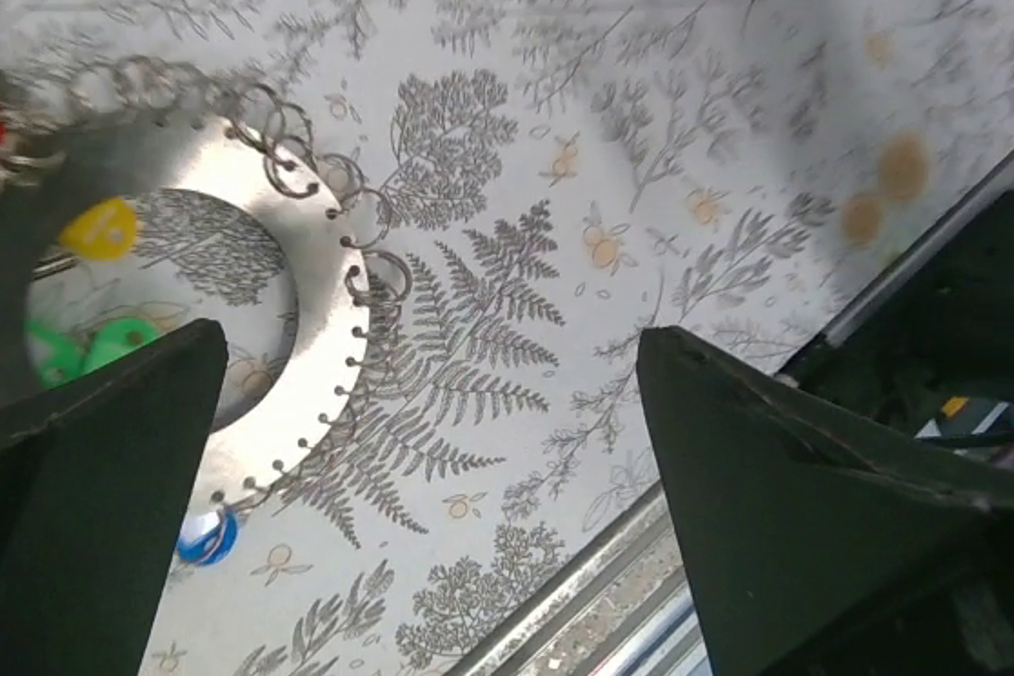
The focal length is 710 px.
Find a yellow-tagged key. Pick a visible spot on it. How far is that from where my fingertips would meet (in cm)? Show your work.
Where the fingertips would meet: pixel (428, 341), depth: about 14.9 cm
Yellow-tagged key: pixel (100, 235), depth: about 23.6 cm
Forward = object depth - fingertip depth = 23.6 - 14.9 = 8.7 cm
Right of the fingertips: about -11.2 cm
Down from the fingertips: about -2.5 cm
Total distance = sqrt(forward^2 + right^2 + down^2) = sqrt(8.7^2 + (-11.2)^2 + (-2.5)^2) = 14.4 cm
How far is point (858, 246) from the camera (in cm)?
36.8
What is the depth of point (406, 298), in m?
0.278
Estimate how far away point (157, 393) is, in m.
0.116
